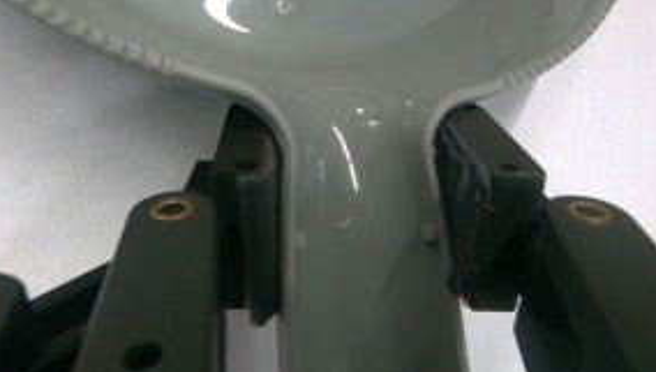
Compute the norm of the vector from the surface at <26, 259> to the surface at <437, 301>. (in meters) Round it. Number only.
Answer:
0.08
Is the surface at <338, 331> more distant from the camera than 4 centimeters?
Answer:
Yes.
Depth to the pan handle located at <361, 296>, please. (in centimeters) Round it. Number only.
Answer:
8
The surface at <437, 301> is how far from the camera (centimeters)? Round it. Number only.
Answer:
8
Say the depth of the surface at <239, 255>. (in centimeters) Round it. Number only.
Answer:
8
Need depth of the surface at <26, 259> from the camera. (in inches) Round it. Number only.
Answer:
4
